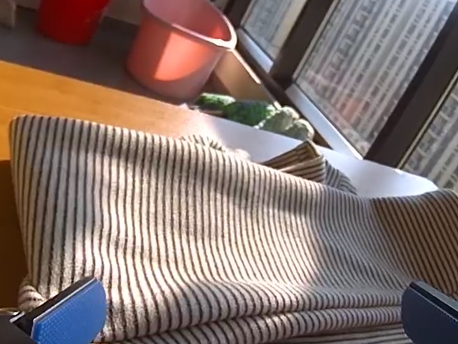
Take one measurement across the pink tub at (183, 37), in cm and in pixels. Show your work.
True span ≈ 34.7 cm
Edge pixels: (140, 24), (217, 63)
Span in the image = √((217 − 140)² + (63 − 24)²) = 86 px
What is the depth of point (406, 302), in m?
0.134
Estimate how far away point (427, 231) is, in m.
0.273
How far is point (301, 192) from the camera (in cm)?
26.2
